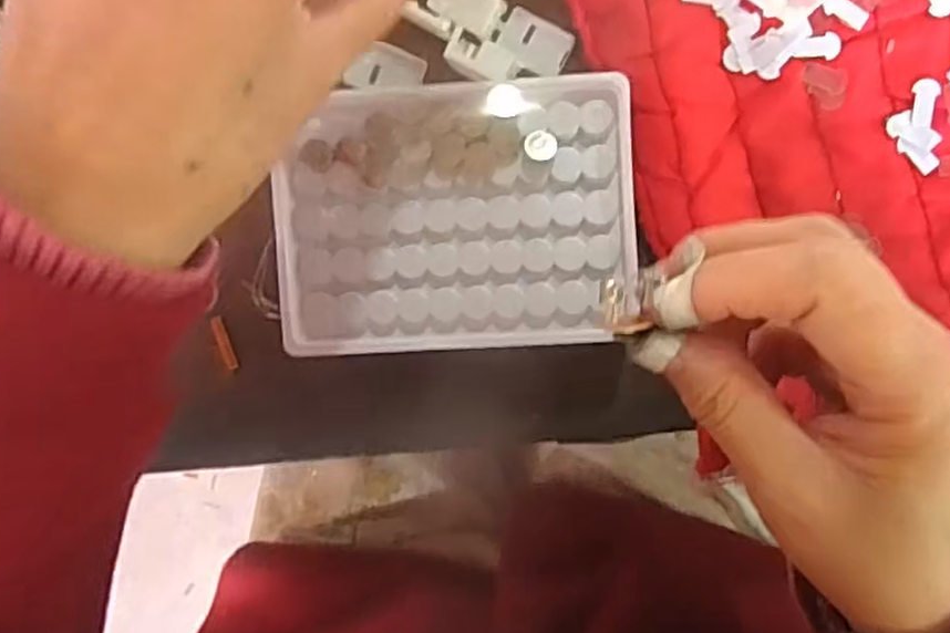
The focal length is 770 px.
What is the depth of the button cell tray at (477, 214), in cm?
28.0
